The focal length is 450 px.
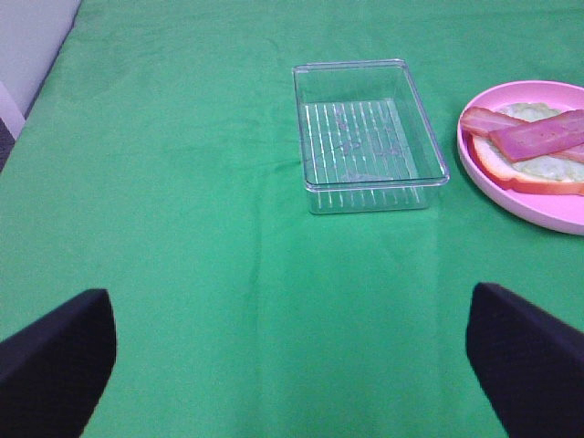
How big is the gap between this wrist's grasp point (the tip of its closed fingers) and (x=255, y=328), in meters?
0.265

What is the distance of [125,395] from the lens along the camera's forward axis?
1.122 feet

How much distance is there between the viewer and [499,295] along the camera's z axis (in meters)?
0.108

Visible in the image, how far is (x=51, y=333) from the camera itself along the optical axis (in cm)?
9.2

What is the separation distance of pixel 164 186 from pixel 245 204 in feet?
0.293

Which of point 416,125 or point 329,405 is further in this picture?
point 416,125

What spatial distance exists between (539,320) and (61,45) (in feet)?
2.368

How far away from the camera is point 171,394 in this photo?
342mm

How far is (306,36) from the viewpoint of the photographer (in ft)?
2.147

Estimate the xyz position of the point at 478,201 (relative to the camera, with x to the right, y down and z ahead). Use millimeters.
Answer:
(190, 2, 456)

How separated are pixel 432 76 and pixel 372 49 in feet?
0.310

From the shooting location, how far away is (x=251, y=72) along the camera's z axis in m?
0.601

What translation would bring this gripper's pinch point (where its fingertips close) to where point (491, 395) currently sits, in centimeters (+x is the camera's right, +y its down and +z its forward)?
(4.9, 1.6, -1.0)

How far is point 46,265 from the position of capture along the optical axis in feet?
1.358

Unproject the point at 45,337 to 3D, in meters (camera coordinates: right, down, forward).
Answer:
(-0.049, 0.028, 0.091)

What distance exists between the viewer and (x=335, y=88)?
0.549m

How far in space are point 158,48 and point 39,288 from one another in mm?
378

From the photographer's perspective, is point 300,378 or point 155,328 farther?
point 155,328

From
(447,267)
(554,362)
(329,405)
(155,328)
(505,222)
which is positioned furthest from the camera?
(505,222)

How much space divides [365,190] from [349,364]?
15.8cm

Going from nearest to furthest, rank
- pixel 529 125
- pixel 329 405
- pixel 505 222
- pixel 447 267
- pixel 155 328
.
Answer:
pixel 329 405 → pixel 155 328 → pixel 447 267 → pixel 505 222 → pixel 529 125

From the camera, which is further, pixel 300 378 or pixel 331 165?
pixel 331 165

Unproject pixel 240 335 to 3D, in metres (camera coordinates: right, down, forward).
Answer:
(-0.041, 0.112, 0.369)

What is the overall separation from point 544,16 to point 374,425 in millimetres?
647

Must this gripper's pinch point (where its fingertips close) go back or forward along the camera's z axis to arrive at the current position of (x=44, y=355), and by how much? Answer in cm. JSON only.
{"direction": "back", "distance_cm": 3.2}

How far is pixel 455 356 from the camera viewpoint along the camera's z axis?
0.357 meters

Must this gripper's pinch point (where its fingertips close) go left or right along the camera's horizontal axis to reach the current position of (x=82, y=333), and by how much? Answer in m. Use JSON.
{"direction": "left", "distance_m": 0.047}
